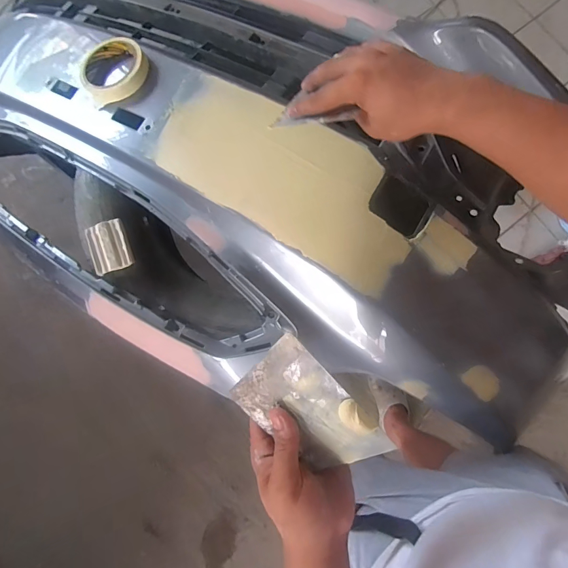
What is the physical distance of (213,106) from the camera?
49.6 centimetres

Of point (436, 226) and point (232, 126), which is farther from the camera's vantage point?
point (232, 126)

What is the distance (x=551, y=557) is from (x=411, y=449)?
81.2 centimetres

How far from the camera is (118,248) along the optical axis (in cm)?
53.0

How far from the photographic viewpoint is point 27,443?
1.449 metres

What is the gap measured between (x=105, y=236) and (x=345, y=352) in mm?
363

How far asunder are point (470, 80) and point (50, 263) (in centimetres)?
57.9

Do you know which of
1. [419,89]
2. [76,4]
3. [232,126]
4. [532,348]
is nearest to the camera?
[419,89]

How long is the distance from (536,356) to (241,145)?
53.4 centimetres

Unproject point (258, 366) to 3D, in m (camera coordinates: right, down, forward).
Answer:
(-0.019, 0.064, 0.303)

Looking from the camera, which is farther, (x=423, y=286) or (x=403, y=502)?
(x=403, y=502)

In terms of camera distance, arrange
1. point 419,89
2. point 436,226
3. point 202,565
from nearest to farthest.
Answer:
point 419,89, point 436,226, point 202,565

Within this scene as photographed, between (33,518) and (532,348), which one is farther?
(33,518)

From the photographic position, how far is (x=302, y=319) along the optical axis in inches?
18.40

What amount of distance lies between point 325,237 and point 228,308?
0.182 meters

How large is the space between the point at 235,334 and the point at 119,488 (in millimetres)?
1202

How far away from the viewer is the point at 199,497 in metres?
1.340

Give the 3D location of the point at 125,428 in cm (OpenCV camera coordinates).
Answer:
(-54.1, 49.3, 136.2)

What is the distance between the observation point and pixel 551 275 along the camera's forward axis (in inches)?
22.51

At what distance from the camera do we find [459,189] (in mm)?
463

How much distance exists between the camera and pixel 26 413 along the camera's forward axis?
1.468 m

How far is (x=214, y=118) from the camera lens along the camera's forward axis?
493mm

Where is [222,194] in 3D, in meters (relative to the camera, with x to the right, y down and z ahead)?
(-0.076, -0.114, 0.468)
